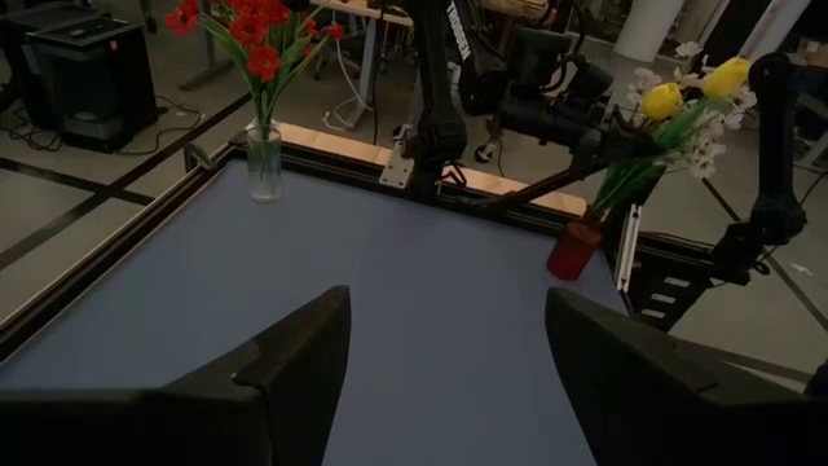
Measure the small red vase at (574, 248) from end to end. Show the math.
Physical size ≈ 11.9 cm
Edges: (556, 277), (596, 215)
Size in pixels = sqrt((596 - 556)^2 + (277 - 215)^2) = 74 px
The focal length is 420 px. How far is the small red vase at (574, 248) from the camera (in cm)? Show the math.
Distance from the camera = focal length * physical size / size in pixels = 420 * 11.9 / 74 = 67.5 cm
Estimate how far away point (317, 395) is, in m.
0.081
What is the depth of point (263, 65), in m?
0.468
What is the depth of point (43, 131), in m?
2.166
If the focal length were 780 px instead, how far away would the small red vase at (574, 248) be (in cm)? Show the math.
Distance from the camera = focal length * physical size / size in pixels = 780 * 11.9 / 74 = 125.4 cm
